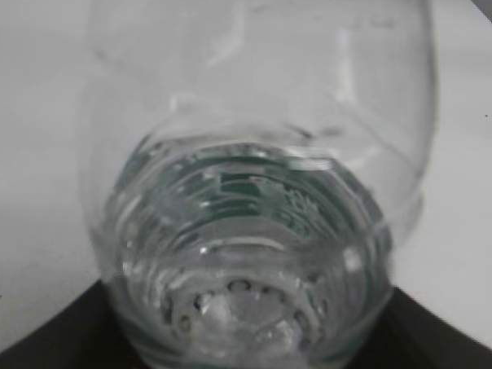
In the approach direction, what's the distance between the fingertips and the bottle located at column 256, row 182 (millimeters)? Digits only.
91

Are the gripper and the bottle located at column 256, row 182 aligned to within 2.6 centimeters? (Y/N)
Y

